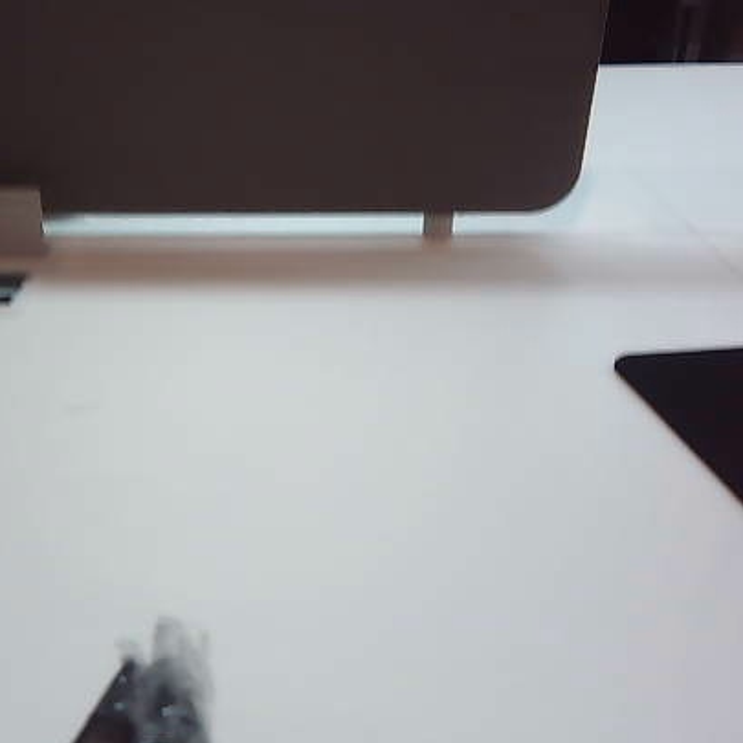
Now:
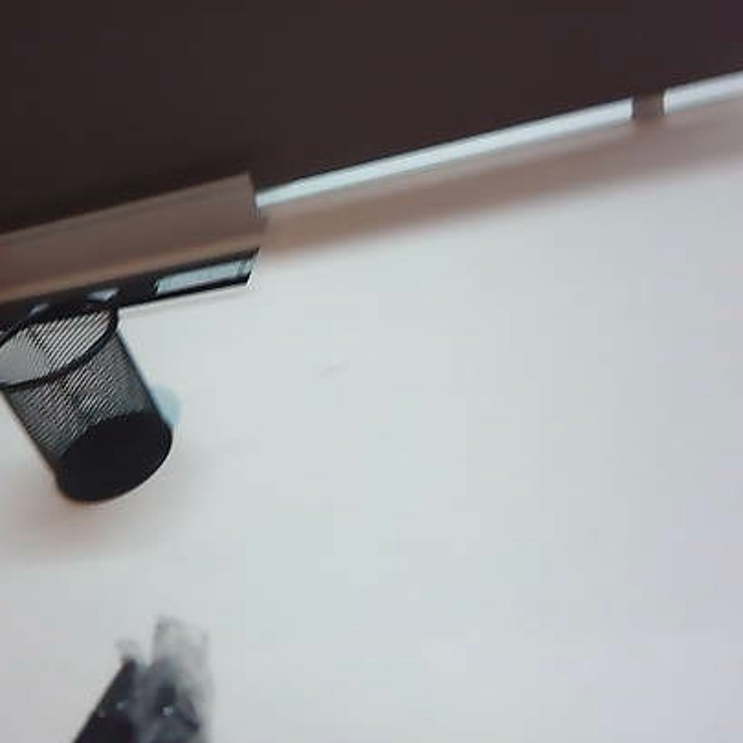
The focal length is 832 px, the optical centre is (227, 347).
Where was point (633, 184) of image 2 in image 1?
[415, 289]
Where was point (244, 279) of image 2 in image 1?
[5, 300]
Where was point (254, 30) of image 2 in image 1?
[75, 40]
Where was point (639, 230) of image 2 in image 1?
[415, 329]
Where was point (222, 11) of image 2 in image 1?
[45, 10]
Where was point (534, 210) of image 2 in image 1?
[321, 292]
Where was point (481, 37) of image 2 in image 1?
[300, 115]
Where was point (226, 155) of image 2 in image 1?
[18, 167]
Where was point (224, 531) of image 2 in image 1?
out of view
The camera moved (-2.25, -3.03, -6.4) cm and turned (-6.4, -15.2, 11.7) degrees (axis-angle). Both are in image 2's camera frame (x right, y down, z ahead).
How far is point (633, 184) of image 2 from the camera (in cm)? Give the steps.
Match in image 1: (415, 289)
Lens distortion: small
With the camera's turn undone = (415, 289) rotated by (6.4, 15.2, -11.7) degrees = (644, 118)
Shift in y = 118 - 184 = -66 px
Pixels from centre = 118 - 347 = -229 px
Depth = (focal length * move down - pixels from centre * move ahead) / shift = (832 * (-3.03) - (-229) * (-6.4)) / (-66) = (-2520.96 - 1465.6) / (-66) = -3986.56 / (-66) = 60.4 cm
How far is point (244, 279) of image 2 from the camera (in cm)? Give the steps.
Match in image 1: (5, 300)
Lens distortion: small
With the camera's turn undone = (5, 300) rotated by (6.4, 15.2, -11.7) degrees = (214, 232)
Shift in y = 232 - 279 = -47 px
Pixels from centre = 232 - 347 = -115 px
Depth = (focal length * move down - pixels from centre * move ahead) / shift = (832 * (-3.03) - (-115) * (-6.4)) / (-47) = (-2520.96 - 736) / (-47) = -3256.96 / (-47) = 69.3 cm
